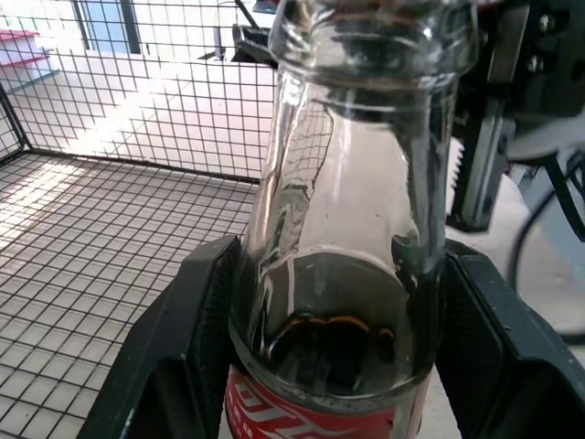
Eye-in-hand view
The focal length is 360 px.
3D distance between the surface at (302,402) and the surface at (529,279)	22.7 cm
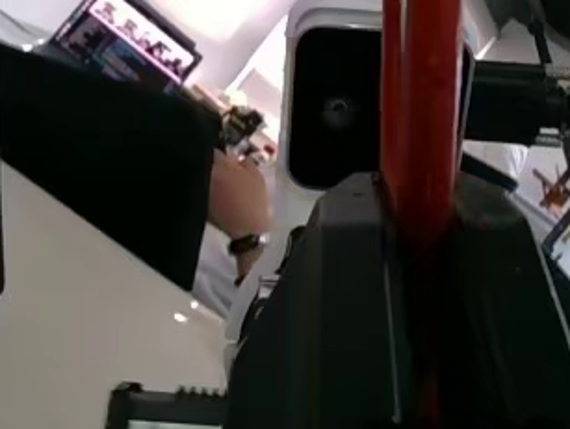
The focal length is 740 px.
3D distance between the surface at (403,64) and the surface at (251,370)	3.2 cm
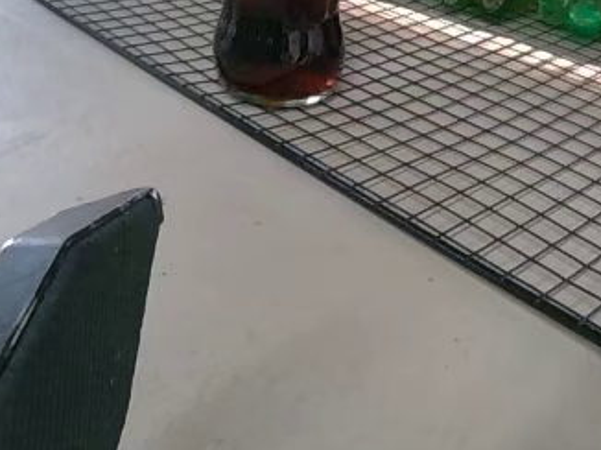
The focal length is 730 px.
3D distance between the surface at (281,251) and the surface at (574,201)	10.8 cm
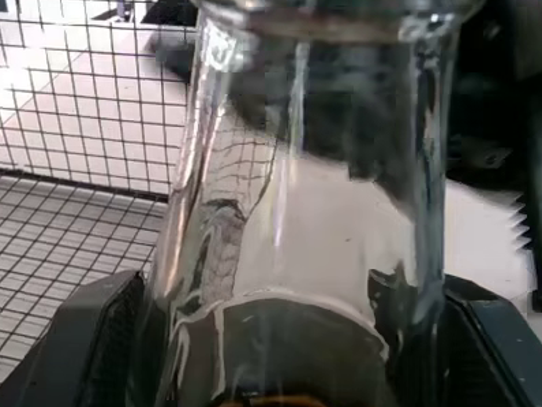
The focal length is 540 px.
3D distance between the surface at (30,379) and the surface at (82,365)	0.6 cm
